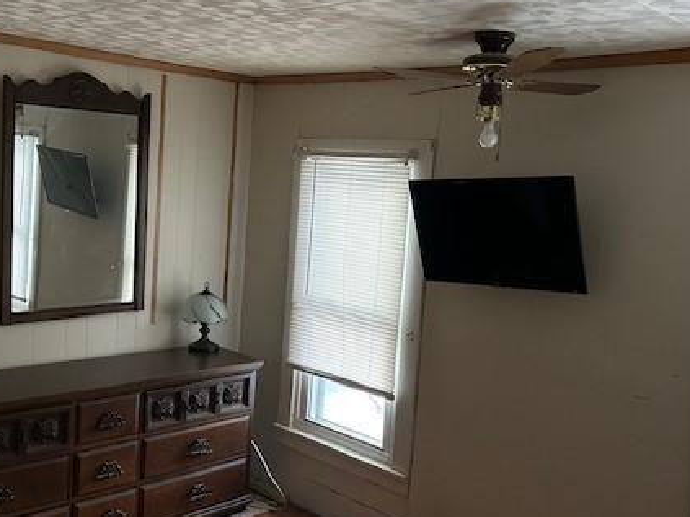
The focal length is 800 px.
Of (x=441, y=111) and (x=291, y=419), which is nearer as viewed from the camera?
(x=441, y=111)

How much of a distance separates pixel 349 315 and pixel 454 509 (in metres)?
1.02

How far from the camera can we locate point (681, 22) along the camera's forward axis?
234cm

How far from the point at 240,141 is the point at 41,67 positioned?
1.13 m

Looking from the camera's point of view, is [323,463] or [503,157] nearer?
[503,157]

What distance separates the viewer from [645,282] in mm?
2861

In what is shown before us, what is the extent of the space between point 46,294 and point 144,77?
1.13 m

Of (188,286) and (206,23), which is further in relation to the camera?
(188,286)

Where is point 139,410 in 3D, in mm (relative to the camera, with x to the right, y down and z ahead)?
(-916, 676, 3608)

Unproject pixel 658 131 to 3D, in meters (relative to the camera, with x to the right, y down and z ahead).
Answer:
(1.12, -0.45, 2.82)

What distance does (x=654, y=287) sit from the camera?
2.83 m

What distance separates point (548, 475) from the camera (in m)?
3.17

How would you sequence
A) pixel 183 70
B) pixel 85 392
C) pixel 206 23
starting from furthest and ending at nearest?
pixel 183 70, pixel 85 392, pixel 206 23

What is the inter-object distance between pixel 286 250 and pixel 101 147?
3.47 feet

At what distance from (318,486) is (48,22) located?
2.52 metres

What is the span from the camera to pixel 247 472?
13.4 feet

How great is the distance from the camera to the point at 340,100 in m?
3.94

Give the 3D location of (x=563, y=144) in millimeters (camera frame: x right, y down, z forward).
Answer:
(850, -444, 3083)

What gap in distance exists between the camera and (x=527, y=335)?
321 centimetres

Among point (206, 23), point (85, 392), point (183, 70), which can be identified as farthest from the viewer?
point (183, 70)

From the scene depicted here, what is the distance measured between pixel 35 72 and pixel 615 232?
2.54m

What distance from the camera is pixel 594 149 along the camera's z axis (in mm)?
2995

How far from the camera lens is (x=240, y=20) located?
108 inches
